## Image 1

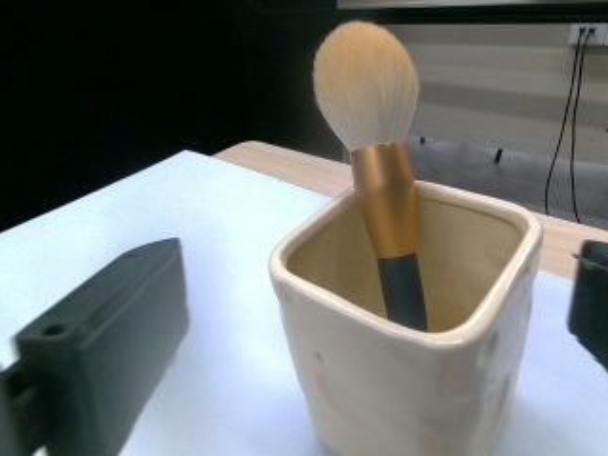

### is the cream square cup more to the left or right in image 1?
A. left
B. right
B

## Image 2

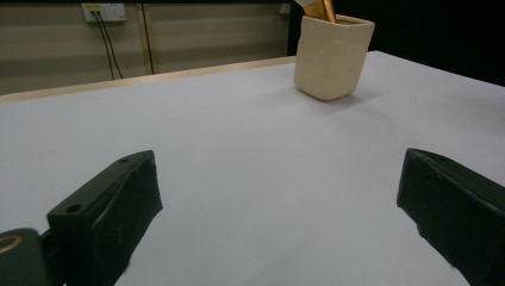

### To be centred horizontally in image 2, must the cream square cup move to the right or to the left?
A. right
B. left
B

